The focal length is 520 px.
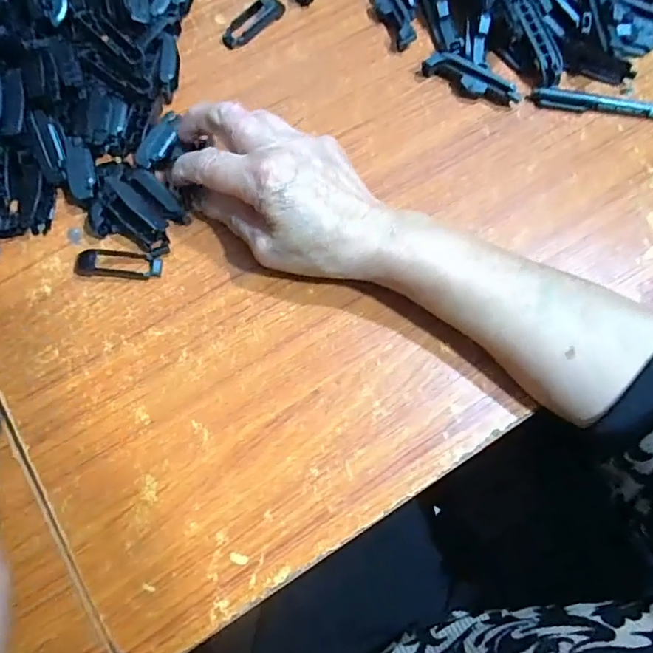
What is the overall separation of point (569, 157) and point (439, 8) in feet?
0.51

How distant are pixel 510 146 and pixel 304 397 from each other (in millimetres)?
239

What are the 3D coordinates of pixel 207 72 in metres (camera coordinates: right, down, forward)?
(-0.093, -0.198, 0.406)

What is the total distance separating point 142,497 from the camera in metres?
0.31

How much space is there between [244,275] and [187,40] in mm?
207

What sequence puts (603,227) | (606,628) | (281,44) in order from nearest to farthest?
(606,628) < (603,227) < (281,44)

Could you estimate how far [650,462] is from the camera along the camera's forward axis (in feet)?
0.94

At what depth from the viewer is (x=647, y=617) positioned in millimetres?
251

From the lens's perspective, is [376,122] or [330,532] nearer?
[330,532]

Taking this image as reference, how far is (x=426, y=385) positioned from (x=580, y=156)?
21.2 centimetres

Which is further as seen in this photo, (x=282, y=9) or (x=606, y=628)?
(x=282, y=9)

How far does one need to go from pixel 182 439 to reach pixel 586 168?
34.1 centimetres

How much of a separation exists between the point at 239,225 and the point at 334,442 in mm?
149

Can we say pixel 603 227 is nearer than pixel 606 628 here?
No

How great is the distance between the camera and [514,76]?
40.3 cm

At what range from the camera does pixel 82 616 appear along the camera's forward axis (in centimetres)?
30.0

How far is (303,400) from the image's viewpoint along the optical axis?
0.33 meters

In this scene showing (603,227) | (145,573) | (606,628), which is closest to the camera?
(606,628)

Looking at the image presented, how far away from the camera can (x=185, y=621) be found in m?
0.29

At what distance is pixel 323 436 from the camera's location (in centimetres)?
32.2

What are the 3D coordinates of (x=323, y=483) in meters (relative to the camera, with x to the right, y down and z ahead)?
(-0.002, 0.095, 0.315)

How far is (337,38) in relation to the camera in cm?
41.4

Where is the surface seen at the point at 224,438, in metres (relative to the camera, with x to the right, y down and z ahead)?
(-0.063, 0.069, 0.322)
